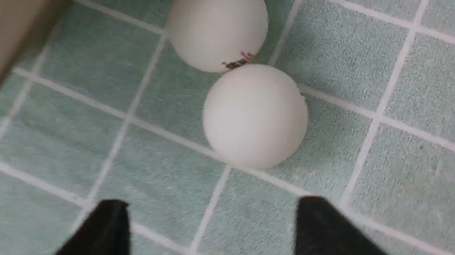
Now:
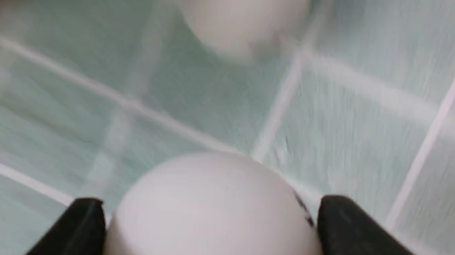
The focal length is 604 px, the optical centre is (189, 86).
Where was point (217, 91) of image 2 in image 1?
[201, 105]
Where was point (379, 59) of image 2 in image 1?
[326, 71]
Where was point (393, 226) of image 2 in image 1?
[349, 207]
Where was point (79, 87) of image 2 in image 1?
[90, 108]
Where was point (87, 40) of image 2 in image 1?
[95, 70]
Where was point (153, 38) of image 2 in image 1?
[148, 65]
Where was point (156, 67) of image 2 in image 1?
[151, 88]
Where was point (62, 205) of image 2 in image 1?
[78, 207]
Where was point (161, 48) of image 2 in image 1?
[154, 73]
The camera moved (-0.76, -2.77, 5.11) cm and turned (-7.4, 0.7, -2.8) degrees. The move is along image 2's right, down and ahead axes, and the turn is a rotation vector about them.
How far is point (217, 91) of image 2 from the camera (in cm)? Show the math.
Match in image 1: (201, 105)
Lens distortion: small
Corrected for the turn = (201, 105) rotated by (7.4, -0.7, 2.8) degrees = (195, 27)
Disparity in y = 27 - 91 = -64 px
Pixels from centre = 27 - 86 = -59 px
Depth = (focal length * move down - pixels from centre * move ahead) / disparity = (604 * (-2.77) - (-59) * 5.11) / (-64) = (-1673.08 - (-301.49)) / (-64) = -1371.59 / (-64) = 21.4 cm
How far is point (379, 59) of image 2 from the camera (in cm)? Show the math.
Match in image 1: (326, 71)
Lens distortion: small
Corrected for the turn = (326, 71) rotated by (7.4, -0.7, 2.8) degrees = (322, -1)
Disparity in y = -1 - 59 = -60 px
Pixels from centre = -1 - 86 = -87 px
Depth = (focal length * move down - pixels from centre * move ahead) / disparity = (604 * (-2.77) - (-87) * 5.11) / (-60) = (-1673.08 - (-444.57)) / (-60) = -1228.51 / (-60) = 20.5 cm
